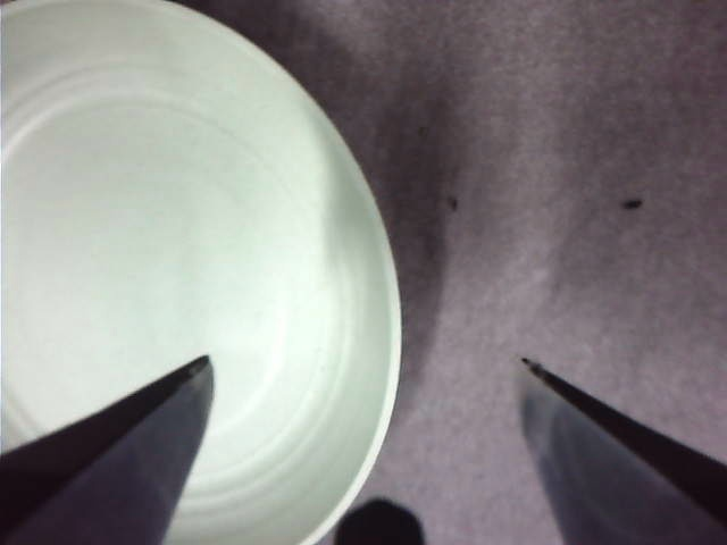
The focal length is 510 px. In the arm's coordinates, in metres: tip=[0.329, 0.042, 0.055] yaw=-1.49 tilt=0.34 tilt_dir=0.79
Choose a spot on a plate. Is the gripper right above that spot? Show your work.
Plate: pixel (190, 215)
Spot straight below the gripper: (394, 338)
Offset right in the picture ≈ -0.078 m
Offset up in the picture ≈ 0.039 m
Picture right, in the arm's axes = (cos(yaw), sin(yaw)) = (cos(-1.49), sin(-1.49)) = (0.081, -0.997)
Picture up, in the arm's axes = (-sin(yaw), cos(yaw)) = (0.997, 0.081)
Move = offset right × picture right + offset up × picture up = -0.078 × (0.081, -0.997) + 0.039 × (0.997, 0.081) = (0.033, 0.081) m
New position = tip + move = (0.329, 0.042) + (0.033, 0.081) = (0.362, 0.123) m
Distance to move = √(0.033² + 0.081²) = 0.087 m
Lined up (within 0.02 m)? 0.087 ≥ 0.02, so no
